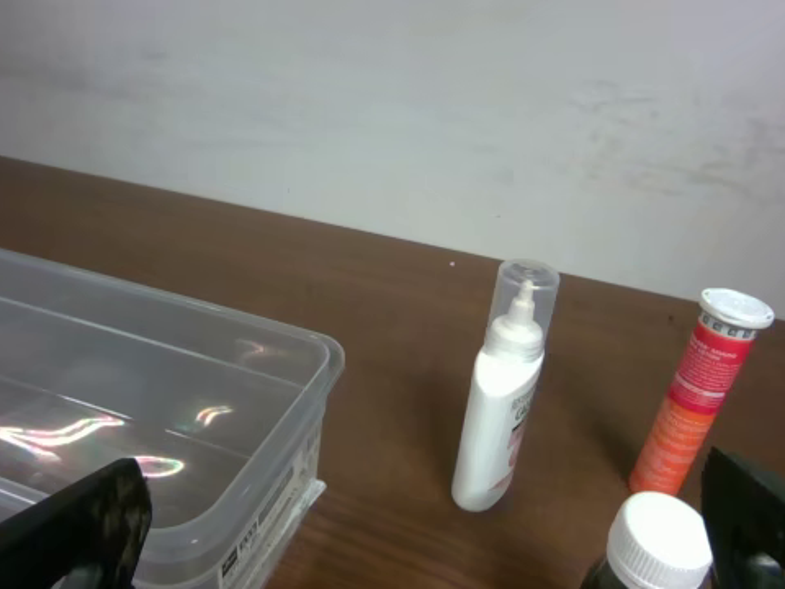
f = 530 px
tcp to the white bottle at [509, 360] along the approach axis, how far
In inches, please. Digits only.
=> 6.2
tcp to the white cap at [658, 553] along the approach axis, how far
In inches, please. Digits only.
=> 1.8
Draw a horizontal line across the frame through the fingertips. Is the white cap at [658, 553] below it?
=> Yes
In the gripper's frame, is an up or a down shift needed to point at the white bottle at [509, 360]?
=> down
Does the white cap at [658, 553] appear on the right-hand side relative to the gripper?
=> Yes
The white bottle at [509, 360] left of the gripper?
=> No
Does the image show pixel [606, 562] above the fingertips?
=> No
